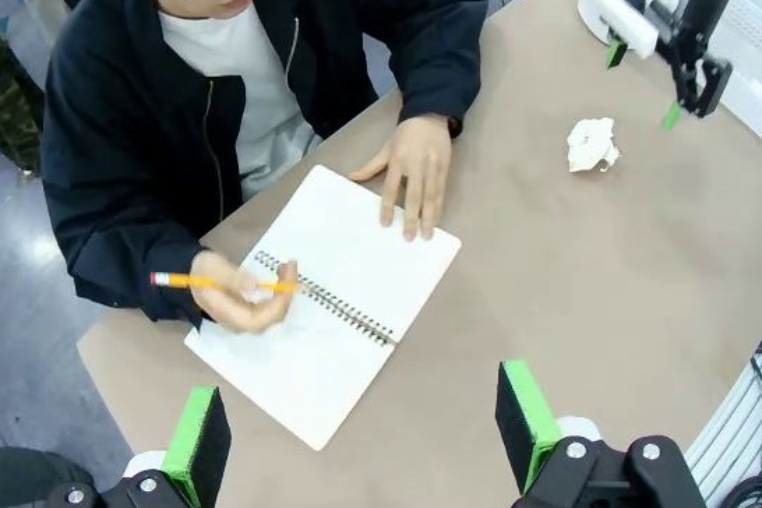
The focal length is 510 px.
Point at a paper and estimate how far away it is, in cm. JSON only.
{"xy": [589, 143], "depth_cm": 57.2}
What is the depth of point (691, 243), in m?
0.51
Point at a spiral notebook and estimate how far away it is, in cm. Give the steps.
Location: (307, 370)
Edge pixels: (250, 399), (380, 225)
Span in pixels = sqrt((380 - 250)**2 + (399 - 225)**2) = 217 px
True span ~ 25.3 cm
Depth = focal length * true span / span in pixels = 510 * 25.3 / 217 = 59.5 cm
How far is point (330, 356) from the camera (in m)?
0.55
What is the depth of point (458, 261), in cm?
56.1
